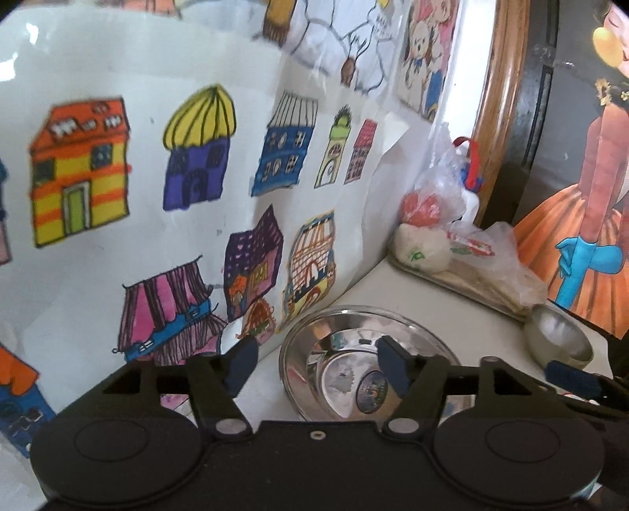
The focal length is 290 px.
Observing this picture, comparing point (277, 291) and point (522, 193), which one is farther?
point (522, 193)

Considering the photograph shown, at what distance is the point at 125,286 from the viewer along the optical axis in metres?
0.108

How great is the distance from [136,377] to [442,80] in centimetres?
55.7

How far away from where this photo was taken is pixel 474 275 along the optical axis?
408 mm

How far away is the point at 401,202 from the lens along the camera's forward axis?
1.487 feet

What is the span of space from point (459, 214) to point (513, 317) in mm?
195

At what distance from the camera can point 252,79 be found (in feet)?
0.374

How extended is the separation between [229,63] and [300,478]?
144mm

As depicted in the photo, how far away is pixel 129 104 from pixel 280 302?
0.594 feet

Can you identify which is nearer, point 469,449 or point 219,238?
point 469,449

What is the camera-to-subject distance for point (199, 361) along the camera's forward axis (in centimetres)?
9.1

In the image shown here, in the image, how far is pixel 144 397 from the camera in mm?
64

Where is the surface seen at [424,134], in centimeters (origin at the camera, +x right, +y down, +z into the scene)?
(17.6, -22.5, 42.5)

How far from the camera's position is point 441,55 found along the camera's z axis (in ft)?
1.127

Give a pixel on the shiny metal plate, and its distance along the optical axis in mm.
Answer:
[346,354], 258 mm

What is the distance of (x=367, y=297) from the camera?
14.46 inches

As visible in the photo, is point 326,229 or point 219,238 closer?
point 219,238

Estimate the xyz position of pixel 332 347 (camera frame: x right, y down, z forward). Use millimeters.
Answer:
(13, 68, 255)

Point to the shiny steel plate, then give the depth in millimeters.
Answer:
[334,326], 269 millimeters
